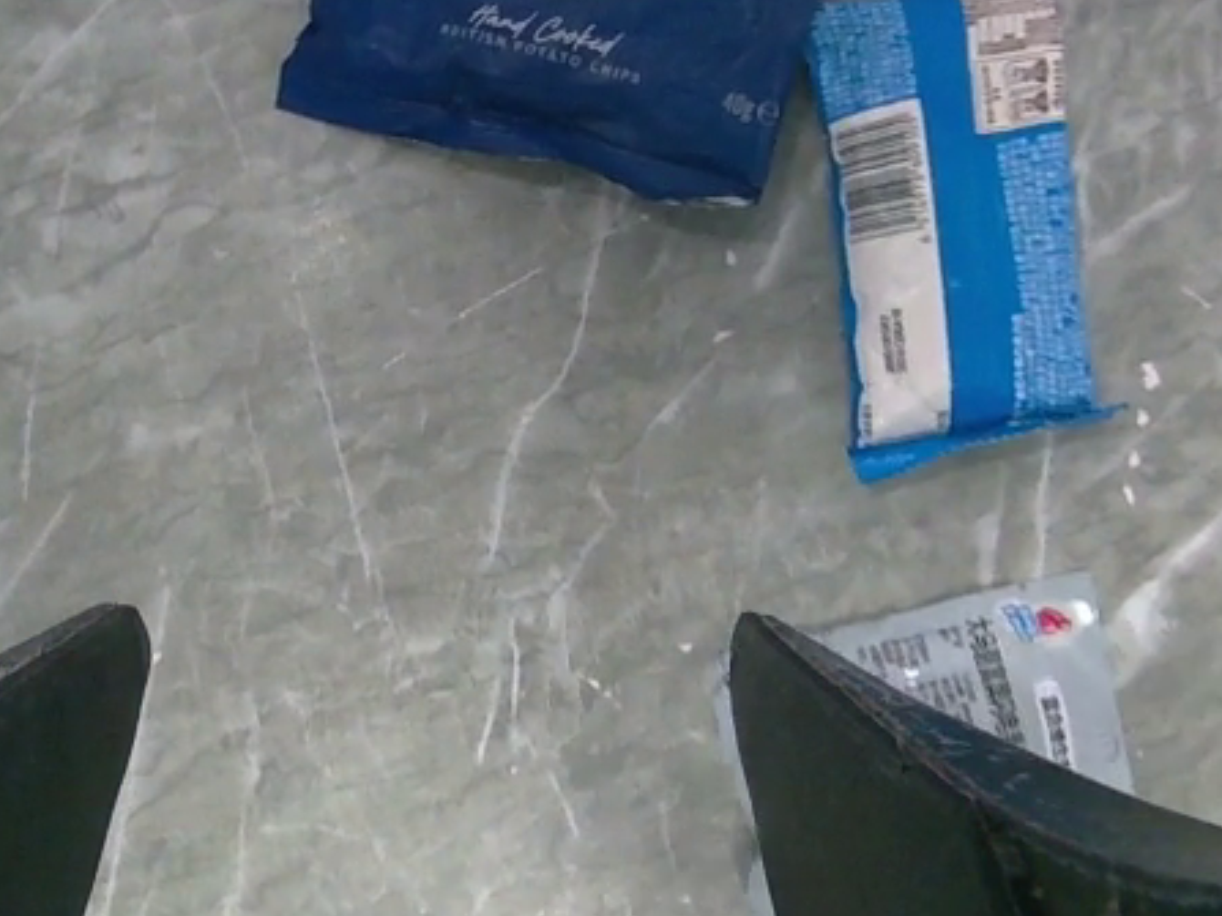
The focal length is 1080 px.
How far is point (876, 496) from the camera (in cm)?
28.2
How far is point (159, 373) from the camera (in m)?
0.307
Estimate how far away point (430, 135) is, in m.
0.285
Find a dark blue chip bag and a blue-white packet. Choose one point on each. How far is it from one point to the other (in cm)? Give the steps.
Dark blue chip bag: at (597, 6), depth ~ 26.6 cm
Blue-white packet: at (944, 77), depth ~ 25.5 cm
Difference in the image plane ~ 8.5 cm
Depth difference = 26.6 - 25.5 = 1.1 cm
Total distance = sqrt(difference in the image plane**2 + depth difference**2) = sqrt(8.5**2 + 1.1**2) = 8.6 cm
